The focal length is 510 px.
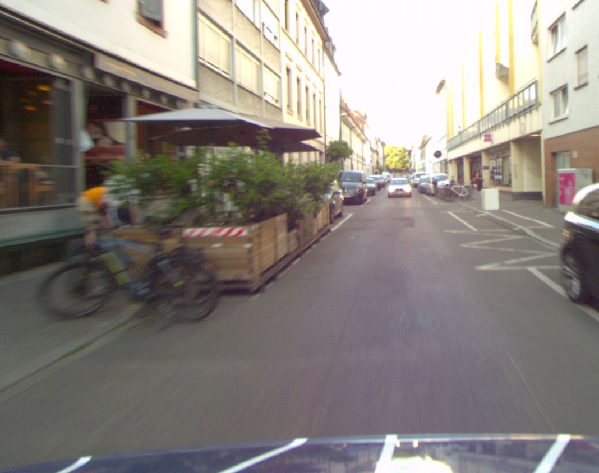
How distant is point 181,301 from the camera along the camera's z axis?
5.81 metres

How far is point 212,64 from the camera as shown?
16390 millimetres

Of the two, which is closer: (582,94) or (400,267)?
(400,267)

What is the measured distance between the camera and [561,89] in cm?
1633

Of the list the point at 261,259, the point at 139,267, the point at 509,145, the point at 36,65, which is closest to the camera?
the point at 139,267

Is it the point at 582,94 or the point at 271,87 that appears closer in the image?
the point at 582,94

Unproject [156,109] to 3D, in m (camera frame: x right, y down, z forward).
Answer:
(-3.20, -3.02, 12.54)

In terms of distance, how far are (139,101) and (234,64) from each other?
7014 millimetres

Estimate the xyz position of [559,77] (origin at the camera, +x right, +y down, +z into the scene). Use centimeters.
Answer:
(942, -568, 1656)

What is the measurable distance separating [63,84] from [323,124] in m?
30.8

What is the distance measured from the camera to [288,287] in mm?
8063

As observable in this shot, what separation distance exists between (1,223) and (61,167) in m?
1.67

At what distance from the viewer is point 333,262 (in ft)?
32.6

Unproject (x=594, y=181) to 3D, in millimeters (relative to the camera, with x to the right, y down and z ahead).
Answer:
(8919, -1582, 13918)

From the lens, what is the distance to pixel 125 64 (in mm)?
11062

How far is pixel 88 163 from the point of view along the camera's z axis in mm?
11620

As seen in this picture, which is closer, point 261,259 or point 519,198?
point 261,259

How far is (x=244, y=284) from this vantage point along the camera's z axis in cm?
688

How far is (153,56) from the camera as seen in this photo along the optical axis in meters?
12.4

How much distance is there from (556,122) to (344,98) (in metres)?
38.0

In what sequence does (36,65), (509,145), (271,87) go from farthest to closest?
(509,145)
(271,87)
(36,65)

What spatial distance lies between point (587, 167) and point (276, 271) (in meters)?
11.4

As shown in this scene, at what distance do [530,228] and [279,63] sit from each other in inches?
618
